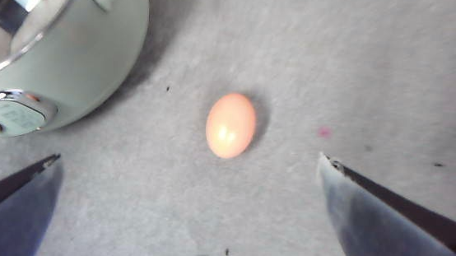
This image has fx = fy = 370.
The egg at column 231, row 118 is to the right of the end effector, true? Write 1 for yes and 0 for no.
1
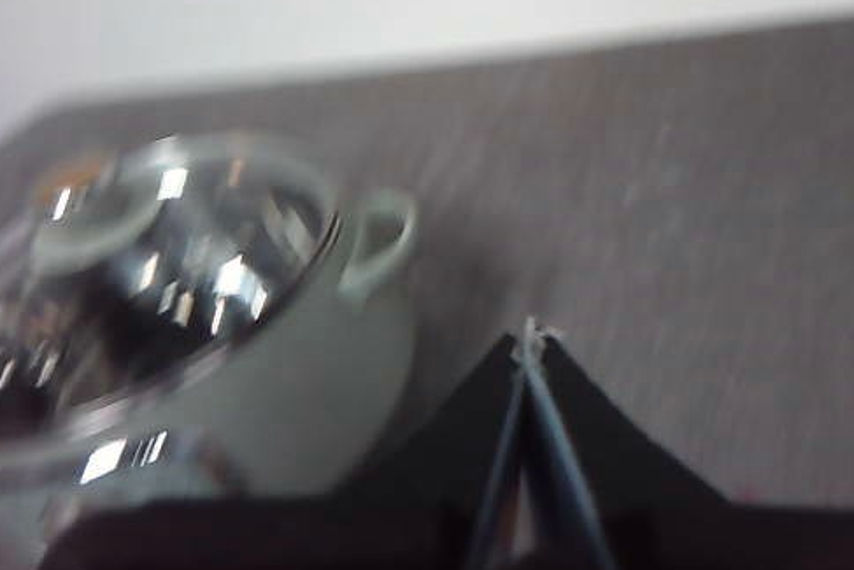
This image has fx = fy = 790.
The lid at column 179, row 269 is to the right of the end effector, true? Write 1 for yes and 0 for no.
0
